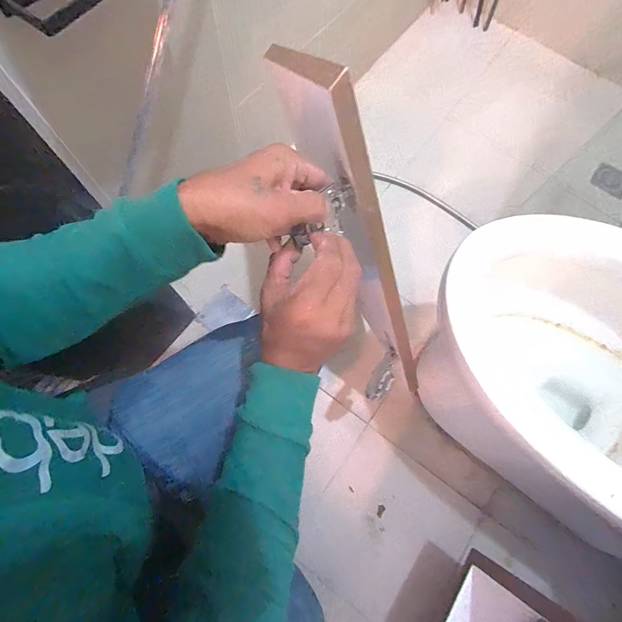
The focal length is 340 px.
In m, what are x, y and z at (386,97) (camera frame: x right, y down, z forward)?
(0.237, -0.671, 1.074)

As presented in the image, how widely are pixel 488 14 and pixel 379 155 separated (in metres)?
0.695

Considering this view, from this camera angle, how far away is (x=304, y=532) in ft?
2.351

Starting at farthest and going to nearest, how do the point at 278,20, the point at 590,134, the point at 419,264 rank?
the point at 590,134 > the point at 419,264 > the point at 278,20

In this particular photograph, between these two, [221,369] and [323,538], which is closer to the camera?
[221,369]

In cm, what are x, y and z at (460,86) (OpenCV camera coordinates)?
(49.7, -74.6, 113.4)

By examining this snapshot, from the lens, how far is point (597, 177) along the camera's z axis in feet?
3.516

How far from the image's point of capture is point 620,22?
1.103 m

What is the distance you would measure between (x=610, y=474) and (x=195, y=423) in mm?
500

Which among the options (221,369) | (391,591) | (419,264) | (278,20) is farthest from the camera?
(419,264)

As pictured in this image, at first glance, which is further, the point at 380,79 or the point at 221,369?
the point at 380,79

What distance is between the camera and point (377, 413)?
76.8cm

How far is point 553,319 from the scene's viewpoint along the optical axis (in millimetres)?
588

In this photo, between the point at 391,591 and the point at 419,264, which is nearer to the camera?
the point at 391,591

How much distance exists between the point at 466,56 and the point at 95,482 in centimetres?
150.0

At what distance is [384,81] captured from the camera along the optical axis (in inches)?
42.58

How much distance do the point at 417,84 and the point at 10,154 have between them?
1.208 m

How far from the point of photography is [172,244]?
27.6 centimetres

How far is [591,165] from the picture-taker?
1.090 m

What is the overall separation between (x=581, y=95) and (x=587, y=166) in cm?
23.8

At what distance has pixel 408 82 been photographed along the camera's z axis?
1116 millimetres

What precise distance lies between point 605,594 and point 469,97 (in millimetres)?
1296

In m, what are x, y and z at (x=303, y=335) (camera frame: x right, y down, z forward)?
(-0.006, 0.021, 0.286)
